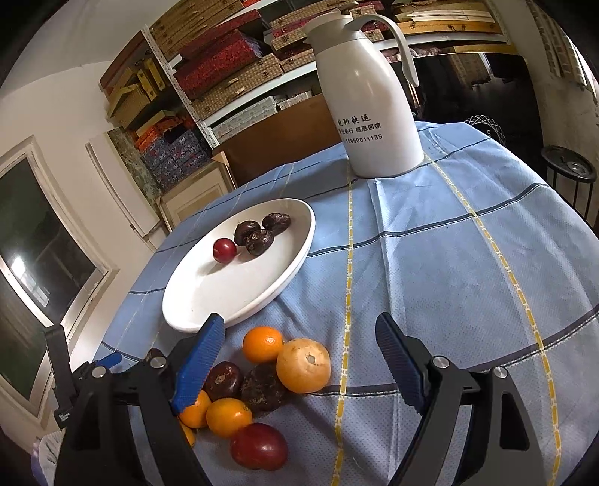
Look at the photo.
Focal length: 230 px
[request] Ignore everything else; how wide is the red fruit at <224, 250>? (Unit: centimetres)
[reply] My estimate is 3.8 cm.
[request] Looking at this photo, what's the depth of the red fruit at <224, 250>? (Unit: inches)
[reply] It's roughly 13.3 in from the lens.
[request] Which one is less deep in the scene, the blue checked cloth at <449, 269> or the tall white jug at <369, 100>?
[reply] Looks like the blue checked cloth.
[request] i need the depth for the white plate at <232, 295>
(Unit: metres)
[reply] The white plate at <232, 295> sits about 0.289 m away.
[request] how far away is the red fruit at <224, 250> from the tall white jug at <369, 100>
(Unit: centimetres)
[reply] About 31.6 cm.
